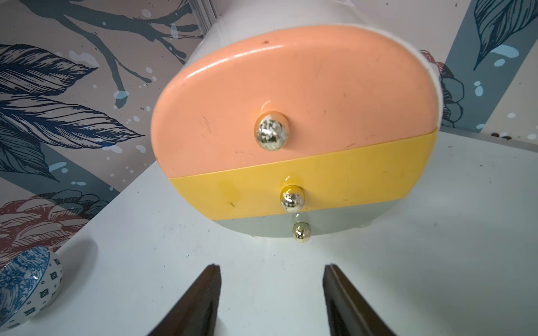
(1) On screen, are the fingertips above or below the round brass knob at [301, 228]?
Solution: In the image, the fingertips are below the round brass knob at [301, 228].
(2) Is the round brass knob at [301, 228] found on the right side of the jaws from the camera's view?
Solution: Yes.
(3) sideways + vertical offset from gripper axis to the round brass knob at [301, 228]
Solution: You'd move 0.034 metres to the right and 0.063 metres down.
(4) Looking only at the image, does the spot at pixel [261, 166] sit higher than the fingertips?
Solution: Yes.
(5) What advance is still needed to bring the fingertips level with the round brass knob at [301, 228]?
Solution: Around 0.097 metres to go.
